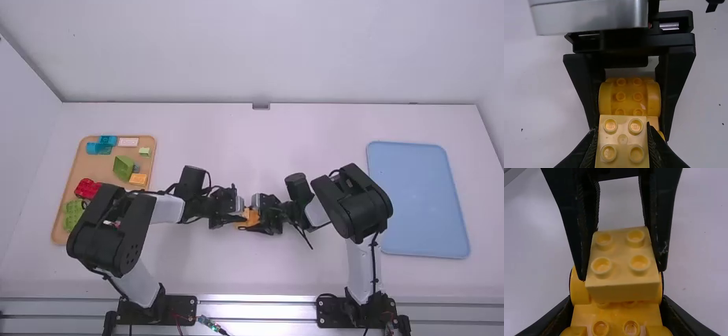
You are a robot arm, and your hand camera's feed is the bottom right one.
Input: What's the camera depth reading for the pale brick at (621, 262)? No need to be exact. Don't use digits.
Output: seven centimetres
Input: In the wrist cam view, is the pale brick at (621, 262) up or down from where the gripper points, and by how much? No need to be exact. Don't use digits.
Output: up by four centimetres
